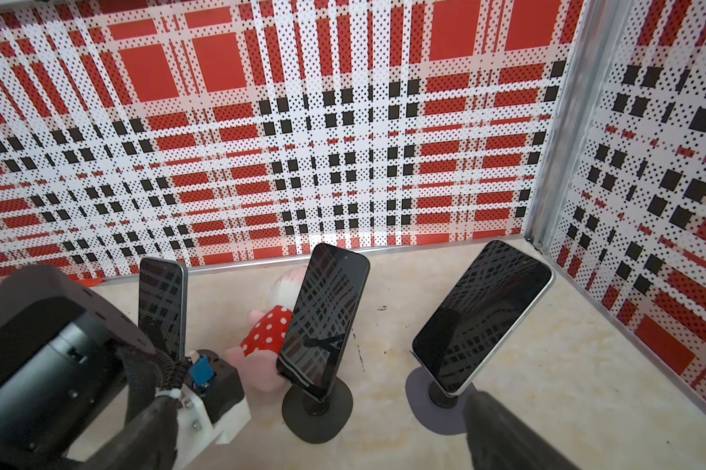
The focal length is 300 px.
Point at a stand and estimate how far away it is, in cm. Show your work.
Location: (314, 420)
Endpoints: (283, 418), (352, 406)
Size in the image = sqrt((352 - 283)^2 + (418 - 406)^2) = 70 px
Actual size: about 8.4 cm
Depth = focal length * actual size / size in the image = 300 * 8.4 / 70 = 36.0 cm
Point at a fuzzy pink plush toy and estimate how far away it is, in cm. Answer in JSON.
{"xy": [252, 356], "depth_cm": 34.0}
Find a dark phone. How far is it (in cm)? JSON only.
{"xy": [163, 276], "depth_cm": 34.6}
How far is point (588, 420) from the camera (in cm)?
31.4
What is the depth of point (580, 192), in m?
0.513
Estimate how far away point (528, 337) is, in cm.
40.2
